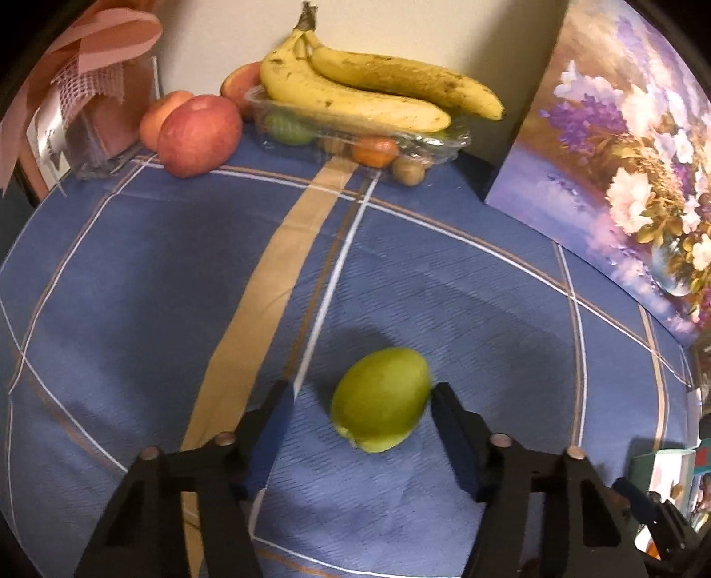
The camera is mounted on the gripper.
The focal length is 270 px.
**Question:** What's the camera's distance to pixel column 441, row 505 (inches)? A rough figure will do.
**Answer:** Approx. 4 in

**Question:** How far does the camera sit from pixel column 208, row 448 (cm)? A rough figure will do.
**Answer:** Approx. 7 cm

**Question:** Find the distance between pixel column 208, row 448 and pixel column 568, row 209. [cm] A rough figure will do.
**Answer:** Approx. 32 cm

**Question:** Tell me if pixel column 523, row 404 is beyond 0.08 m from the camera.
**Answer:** Yes

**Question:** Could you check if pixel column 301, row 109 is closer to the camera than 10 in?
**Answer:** Yes

